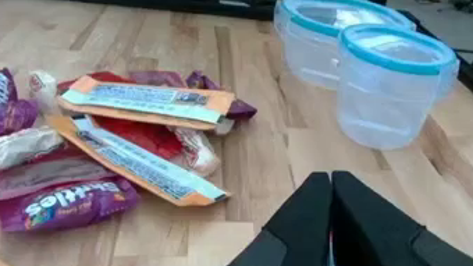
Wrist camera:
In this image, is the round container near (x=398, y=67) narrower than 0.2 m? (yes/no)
yes
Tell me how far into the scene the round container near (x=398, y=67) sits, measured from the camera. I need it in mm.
366 mm
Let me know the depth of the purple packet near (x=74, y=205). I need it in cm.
28.8 cm
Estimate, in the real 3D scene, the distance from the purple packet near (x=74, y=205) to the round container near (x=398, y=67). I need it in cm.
25.9 cm
